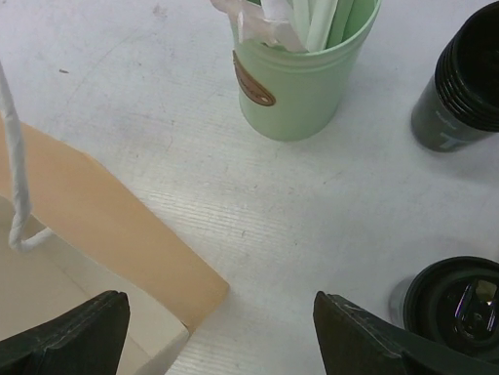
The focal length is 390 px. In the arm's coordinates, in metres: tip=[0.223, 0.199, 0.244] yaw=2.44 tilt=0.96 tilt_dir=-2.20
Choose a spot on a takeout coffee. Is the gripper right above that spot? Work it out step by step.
Takeout coffee: pixel (467, 310)
Spot straight below the gripper: (241, 272)
Offset right in the picture ≈ 0.164 m
Offset up in the picture ≈ -0.024 m
Picture right, in the arm's axes = (cos(yaw), sin(yaw)) = (cos(2.44), sin(2.44)) = (-0.764, 0.645)
Picture up, in the arm's axes = (-sin(yaw), cos(yaw)) = (-0.645, -0.764)
Move = offset right * picture right + offset up * picture up = 0.164 * (-0.764, 0.645) + (-0.024) * (-0.645, -0.764) = (-0.110, 0.124) m
New position = tip + move = (0.223, 0.199) + (-0.110, 0.124) = (0.113, 0.323) m
Length of the move = sqrt((-0.110)^2 + 0.124^2) = 0.166 m
Lined up (within 0.02 m)? 0.166 >= 0.02, so no
